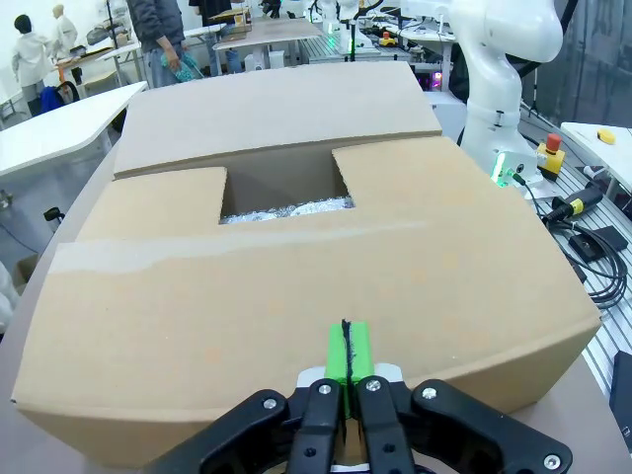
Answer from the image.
The real-world distance between the surface at (319, 243) and the surface at (458, 333) is approximately ten centimetres.
The surface at (79, 54) lies at roughly two hundred ninety-nine centimetres from the camera.
The depth of the surface at (288, 172) is thirty-five centimetres.
Taking depth into account, the surface at (288, 172) and the surface at (513, 154) are fifty-two centimetres apart.
